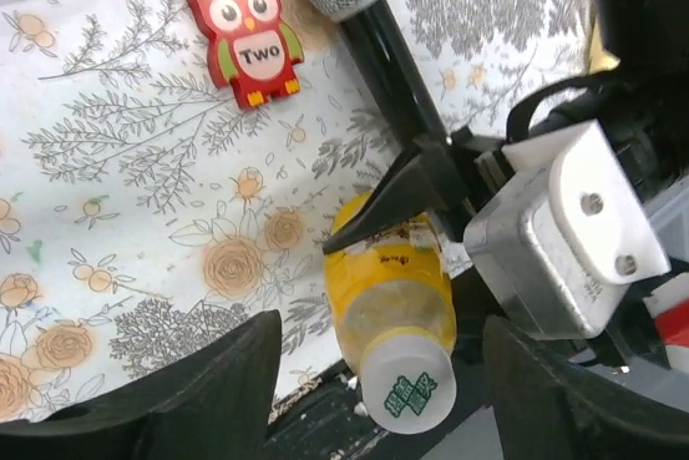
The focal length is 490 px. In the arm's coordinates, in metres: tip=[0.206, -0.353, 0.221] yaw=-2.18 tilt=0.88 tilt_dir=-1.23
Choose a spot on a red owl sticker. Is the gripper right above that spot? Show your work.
Red owl sticker: at (253, 47)
Going straight down, the gripper lands at: (206, 243)
Gap right in the picture ~ 0.028 m
Gap up in the picture ~ 0.115 m
Picture right, in the arm's axes = (cos(yaw), sin(yaw)) = (cos(-2.18), sin(-2.18)) = (-0.572, -0.820)
Picture up, in the arm's axes = (-sin(yaw), cos(yaw)) = (0.820, -0.572)
Move = gap right * picture right + gap up * picture up = 0.028 * (-0.572, -0.820) + 0.115 * (0.820, -0.572) = (0.078, -0.089) m
Goal = tip + move = (0.206, -0.353) + (0.078, -0.089) = (0.284, -0.442) m
Distance to move = sqrt(0.078**2 + (-0.089)**2) = 0.118 m
Lined up (within 0.02 m)? 0.118 >= 0.02, so no
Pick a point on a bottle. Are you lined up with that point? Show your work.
Bottle: at (389, 284)
Going straight down, the gripper lands at: (206, 243)
Gap right in the picture ~ 0.028 m
Gap up in the picture ~ 0.001 m
Picture right, in the arm's axes = (cos(yaw), sin(yaw)) = (cos(-2.18), sin(-2.18)) = (-0.572, -0.820)
Picture up, in the arm's axes = (-sin(yaw), cos(yaw)) = (0.820, -0.572)
Move = gap right * picture right + gap up * picture up = 0.028 * (-0.572, -0.820) + 0.001 * (0.820, -0.572) = (-0.015, -0.024) m
Goal = tip + move = (0.206, -0.353) + (-0.015, -0.024) = (0.191, -0.377) m
Distance to move = sqrt((-0.015)**2 + (-0.024)**2) = 0.028 m
Lined up (within 0.02 m)? 0.028 >= 0.02, so no
